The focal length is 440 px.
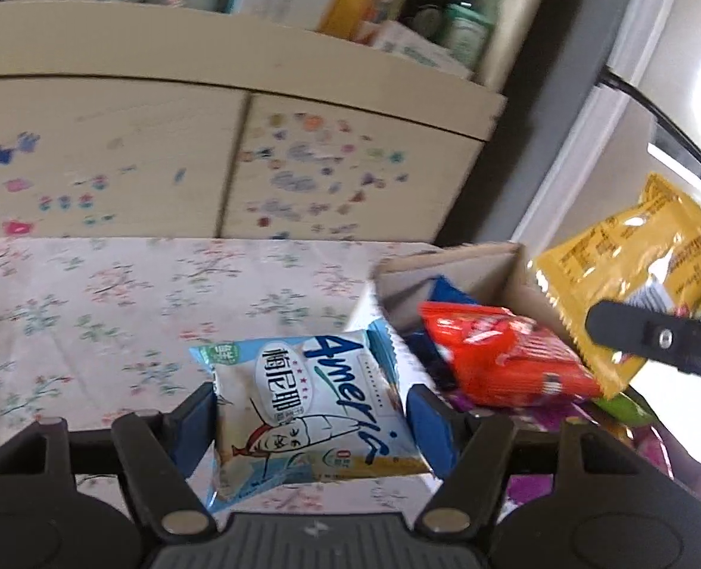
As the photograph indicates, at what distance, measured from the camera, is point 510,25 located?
1.285ft

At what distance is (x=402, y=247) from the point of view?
0.507 meters

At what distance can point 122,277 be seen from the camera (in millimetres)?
326

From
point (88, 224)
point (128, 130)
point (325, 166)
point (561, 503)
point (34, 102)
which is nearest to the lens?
point (561, 503)

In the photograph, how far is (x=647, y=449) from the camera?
261 millimetres

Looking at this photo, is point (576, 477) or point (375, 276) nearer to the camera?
point (576, 477)

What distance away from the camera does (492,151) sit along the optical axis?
542mm

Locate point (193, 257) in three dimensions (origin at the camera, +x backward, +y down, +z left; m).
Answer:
(-0.374, -0.024, 0.138)

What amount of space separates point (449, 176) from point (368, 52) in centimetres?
18.0

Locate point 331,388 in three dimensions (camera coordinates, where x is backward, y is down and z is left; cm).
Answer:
(-14.1, 3.4, 0.6)

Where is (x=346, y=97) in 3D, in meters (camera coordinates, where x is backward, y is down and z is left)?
(-0.361, -0.162, 0.001)

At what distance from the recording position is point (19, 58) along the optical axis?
0.717 feet

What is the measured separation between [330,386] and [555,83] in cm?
48.2

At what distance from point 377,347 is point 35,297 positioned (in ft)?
0.891

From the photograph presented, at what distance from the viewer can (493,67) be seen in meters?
0.421

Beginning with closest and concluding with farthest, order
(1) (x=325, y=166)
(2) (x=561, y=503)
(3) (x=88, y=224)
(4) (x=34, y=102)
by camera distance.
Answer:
1. (2) (x=561, y=503)
2. (4) (x=34, y=102)
3. (3) (x=88, y=224)
4. (1) (x=325, y=166)

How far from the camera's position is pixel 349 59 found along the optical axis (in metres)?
0.339

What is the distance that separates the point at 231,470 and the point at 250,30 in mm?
302

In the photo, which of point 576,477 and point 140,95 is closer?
point 576,477

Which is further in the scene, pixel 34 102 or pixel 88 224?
pixel 88 224

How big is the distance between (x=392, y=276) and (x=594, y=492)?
0.784ft

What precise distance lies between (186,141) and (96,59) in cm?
10.2

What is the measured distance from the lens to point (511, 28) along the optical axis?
1.286ft
